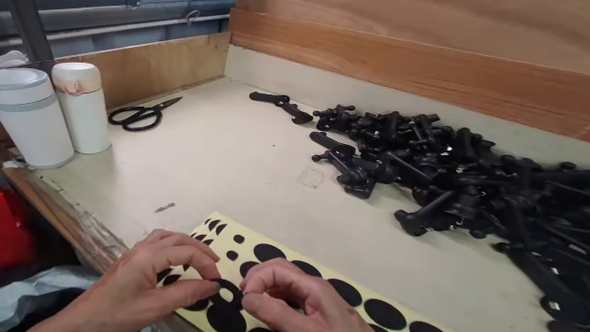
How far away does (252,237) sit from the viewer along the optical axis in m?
0.382

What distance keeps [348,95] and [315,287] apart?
54.9 cm

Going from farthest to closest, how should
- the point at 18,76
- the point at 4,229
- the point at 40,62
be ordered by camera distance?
the point at 4,229 > the point at 40,62 > the point at 18,76

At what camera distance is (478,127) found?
0.616 meters

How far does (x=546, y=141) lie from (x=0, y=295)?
0.907m

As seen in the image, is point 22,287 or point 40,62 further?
point 22,287

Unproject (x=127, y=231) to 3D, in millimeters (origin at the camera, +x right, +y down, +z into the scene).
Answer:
(-204, 110, 340)

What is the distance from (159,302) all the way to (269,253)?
0.554ft

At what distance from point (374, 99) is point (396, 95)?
1.58 inches

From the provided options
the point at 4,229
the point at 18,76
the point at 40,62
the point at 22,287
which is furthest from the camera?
the point at 4,229

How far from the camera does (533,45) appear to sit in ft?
1.627

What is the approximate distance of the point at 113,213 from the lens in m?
0.355

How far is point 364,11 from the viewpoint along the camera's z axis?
0.547m

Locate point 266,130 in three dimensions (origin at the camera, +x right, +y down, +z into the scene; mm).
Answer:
(-58, -96, 595)

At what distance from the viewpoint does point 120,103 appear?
1.766ft

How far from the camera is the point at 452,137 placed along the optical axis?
60.5cm

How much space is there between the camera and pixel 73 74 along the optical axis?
0.302 meters

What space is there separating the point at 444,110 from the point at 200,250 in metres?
0.557

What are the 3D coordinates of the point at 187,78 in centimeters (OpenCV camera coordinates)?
(-26.3, -28.8, 66.3)

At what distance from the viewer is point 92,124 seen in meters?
0.388

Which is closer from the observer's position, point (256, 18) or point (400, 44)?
point (400, 44)

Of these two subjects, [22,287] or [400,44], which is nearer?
[22,287]

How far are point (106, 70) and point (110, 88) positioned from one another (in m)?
0.052
